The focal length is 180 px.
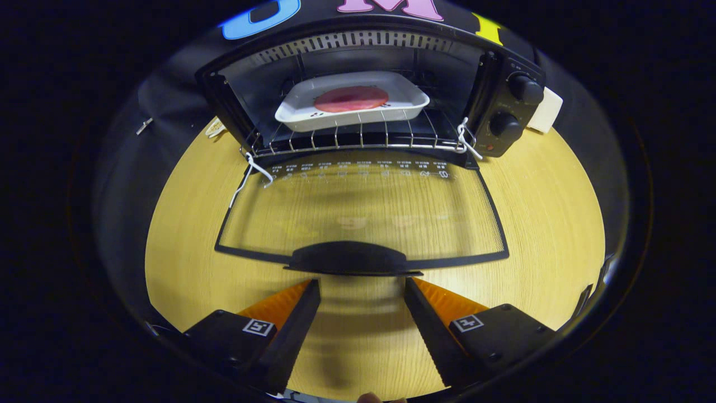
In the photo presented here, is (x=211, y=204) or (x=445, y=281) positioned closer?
(x=445, y=281)

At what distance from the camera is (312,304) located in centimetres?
12.4

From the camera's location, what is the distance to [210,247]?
0.192 metres

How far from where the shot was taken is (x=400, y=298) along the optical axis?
6.06 inches

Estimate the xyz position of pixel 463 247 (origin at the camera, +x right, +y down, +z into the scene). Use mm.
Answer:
(108, 48, 173)

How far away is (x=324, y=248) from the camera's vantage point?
18.1cm

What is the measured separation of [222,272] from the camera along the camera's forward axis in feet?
0.574

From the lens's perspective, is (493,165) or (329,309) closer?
(329,309)

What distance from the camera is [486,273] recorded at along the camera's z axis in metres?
0.157

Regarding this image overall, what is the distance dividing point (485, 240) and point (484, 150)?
0.129m

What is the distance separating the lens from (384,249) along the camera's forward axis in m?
0.178

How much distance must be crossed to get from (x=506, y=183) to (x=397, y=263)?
0.673 ft

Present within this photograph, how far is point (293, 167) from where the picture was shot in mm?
233

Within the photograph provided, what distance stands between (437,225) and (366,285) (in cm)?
10.3

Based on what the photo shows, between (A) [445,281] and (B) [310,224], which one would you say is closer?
(A) [445,281]

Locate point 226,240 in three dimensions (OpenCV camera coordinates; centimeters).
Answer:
(-18.6, 5.0, 19.6)

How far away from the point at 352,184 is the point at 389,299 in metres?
0.150

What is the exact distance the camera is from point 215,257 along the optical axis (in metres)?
0.185

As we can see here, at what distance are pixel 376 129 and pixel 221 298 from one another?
31.3cm

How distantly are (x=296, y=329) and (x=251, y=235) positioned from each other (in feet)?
0.523

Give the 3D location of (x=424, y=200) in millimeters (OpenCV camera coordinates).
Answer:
(69, -12, 199)
